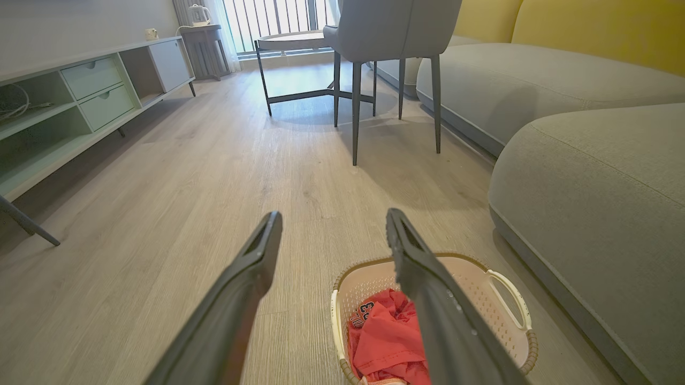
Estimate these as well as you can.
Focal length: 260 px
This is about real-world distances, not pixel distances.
(1) Between pixel (x=380, y=82) and pixel (x=177, y=261), how far is it?
Solution: Straight line: 195.0 cm.
(2) Between pixel (x=168, y=13) and pixel (x=590, y=351), how far is it?
Solution: Straight line: 338.1 cm.
(3) Between pixel (x=355, y=330) and pixel (x=375, y=213), how far is it?
Solution: Straight line: 41.0 cm.
(4) depth from camera for pixel (x=131, y=270)
Solution: Approximately 73.9 cm.
(5) i need the depth for pixel (x=355, y=330)
Solution: Close to 51.3 cm.
(6) Please verify whether the lens is less than 60 cm from pixel (x=177, y=261).
Solution: no
(7) Next: pixel (x=380, y=82) or pixel (x=375, y=213), which is closer to the camera?
Solution: That's pixel (x=375, y=213).
(8) Checking: how far is pixel (x=168, y=13) from my camera right now?
Solution: It's roughly 234.9 cm from the lens.
